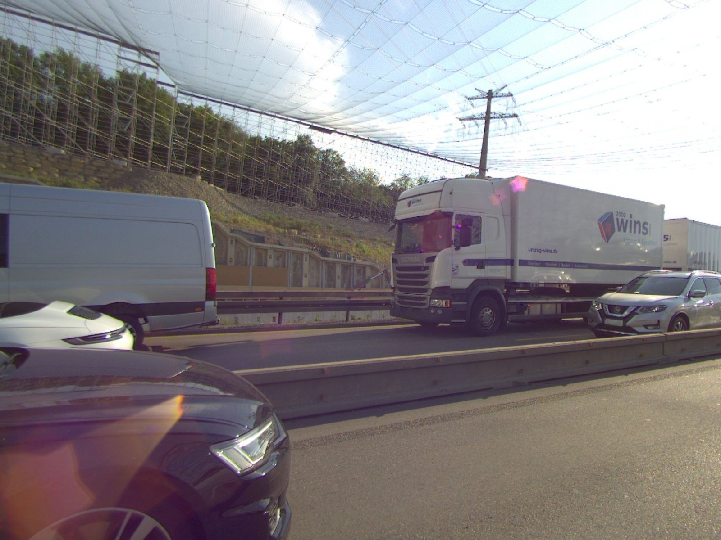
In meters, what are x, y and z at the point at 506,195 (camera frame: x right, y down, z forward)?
(3.77, -1.84, 11.31)

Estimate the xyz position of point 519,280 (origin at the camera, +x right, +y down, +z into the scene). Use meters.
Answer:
(4.19, 0.27, 11.53)

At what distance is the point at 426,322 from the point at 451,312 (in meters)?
2.12

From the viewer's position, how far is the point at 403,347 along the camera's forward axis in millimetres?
8506

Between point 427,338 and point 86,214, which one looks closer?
point 86,214

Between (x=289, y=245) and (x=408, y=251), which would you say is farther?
(x=289, y=245)

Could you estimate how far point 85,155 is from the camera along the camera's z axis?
63.2m

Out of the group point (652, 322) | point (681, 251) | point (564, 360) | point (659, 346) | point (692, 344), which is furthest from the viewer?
point (681, 251)

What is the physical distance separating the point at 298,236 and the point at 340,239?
836 centimetres

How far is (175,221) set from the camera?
789 centimetres

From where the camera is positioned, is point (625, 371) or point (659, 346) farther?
point (659, 346)

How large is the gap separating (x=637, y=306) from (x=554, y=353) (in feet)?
14.6

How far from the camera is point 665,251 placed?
1637 cm

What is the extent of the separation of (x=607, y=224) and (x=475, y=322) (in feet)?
20.0

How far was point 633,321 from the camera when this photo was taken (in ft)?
30.9

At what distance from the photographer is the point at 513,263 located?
11.3 metres

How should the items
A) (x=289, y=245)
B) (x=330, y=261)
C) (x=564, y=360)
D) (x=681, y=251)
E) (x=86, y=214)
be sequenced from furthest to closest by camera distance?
(x=330, y=261), (x=289, y=245), (x=681, y=251), (x=86, y=214), (x=564, y=360)

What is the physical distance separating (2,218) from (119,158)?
68702 millimetres

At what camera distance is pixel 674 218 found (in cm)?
1613

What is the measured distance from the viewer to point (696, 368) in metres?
6.96

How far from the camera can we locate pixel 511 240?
11.3 m

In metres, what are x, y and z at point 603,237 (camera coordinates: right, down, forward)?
(7.46, -0.95, 13.30)

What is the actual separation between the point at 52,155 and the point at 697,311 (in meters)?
72.2
